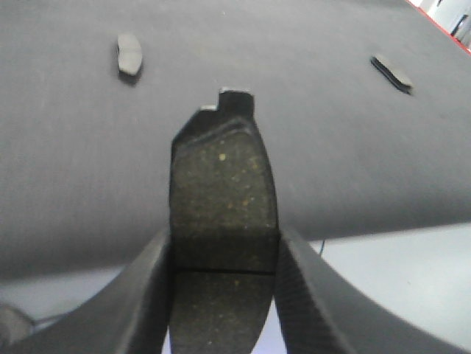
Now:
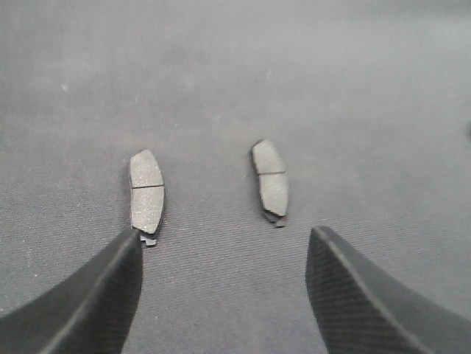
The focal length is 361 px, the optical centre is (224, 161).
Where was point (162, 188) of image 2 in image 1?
[140, 54]
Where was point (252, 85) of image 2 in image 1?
[211, 16]
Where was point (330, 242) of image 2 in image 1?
on the gripper
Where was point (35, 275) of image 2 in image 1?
[46, 86]
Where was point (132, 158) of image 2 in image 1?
[119, 35]
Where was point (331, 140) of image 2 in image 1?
[268, 52]
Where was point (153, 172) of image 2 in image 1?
[135, 45]
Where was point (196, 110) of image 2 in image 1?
[168, 22]
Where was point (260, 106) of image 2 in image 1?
[216, 28]
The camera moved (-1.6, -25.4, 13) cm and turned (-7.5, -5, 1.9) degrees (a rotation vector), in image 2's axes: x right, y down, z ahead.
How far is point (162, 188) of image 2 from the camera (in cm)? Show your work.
Same point in image 1: (140, 54)
Lens distortion: small
Without the rotation = (140, 54) rotated by (7.5, 5, -1.9) degrees = (165, 5)
Parallax in y = 5 - 188 = -183 px
Pixels from centre = 5 - 161 = -156 px
Depth = (focal length * move down - pixels from centre * move ahead) / parallax = (361 * (-25.4) - (-156) * 13) / (-183) = (-9169.4 - (-2028)) / (-183) = -7141.4 / (-183) = 39.0 cm
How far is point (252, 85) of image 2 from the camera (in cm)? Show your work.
Same point in image 1: (211, 16)
Lens distortion: small
Without the rotation = (211, 16) rotated by (7.5, 5, -1.9) degrees = (237, -42)
Parallax in y = -42 - 85 = -127 px
Pixels from centre = -42 - 161 = -203 px
Depth = (focal length * move down - pixels from centre * move ahead) / parallax = (361 * (-25.4) - (-203) * 13) / (-127) = (-9169.4 - (-2639)) / (-127) = -6530.4 / (-127) = 51.4 cm
